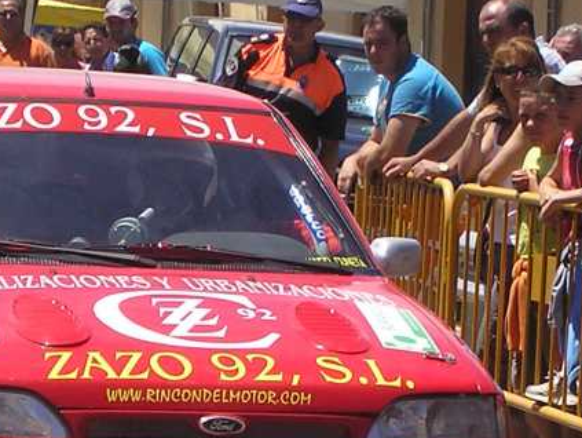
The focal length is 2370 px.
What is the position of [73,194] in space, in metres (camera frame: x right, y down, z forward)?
(-0.69, -0.08, 7.53)

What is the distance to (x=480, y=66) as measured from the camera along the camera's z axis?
25.4 meters

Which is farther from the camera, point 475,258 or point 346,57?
point 346,57

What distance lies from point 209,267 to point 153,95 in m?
0.89

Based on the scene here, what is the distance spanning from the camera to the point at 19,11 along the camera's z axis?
1692 centimetres

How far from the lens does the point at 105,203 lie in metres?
7.53

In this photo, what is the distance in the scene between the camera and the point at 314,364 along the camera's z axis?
669 cm

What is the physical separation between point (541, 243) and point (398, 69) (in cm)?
298

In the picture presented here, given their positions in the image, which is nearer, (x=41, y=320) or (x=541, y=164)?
(x=41, y=320)

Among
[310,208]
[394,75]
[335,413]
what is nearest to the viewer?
[335,413]

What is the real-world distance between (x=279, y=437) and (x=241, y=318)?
483mm

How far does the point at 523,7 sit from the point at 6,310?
5379mm

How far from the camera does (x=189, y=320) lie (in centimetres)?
682

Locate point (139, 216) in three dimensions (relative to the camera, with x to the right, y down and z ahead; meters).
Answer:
(-0.48, -0.01, 7.54)

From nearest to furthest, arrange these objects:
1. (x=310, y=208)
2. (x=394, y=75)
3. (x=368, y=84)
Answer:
(x=310, y=208)
(x=394, y=75)
(x=368, y=84)

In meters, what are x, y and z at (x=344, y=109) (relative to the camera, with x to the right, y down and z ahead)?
(0.30, -0.61, 13.26)

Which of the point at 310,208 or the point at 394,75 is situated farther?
the point at 394,75

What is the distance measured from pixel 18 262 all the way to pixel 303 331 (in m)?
0.94

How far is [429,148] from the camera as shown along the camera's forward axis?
11.6 meters

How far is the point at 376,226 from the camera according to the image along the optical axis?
11426mm

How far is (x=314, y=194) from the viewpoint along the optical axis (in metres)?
7.86

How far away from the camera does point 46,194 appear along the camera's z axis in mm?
7503

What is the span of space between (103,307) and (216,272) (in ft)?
1.93
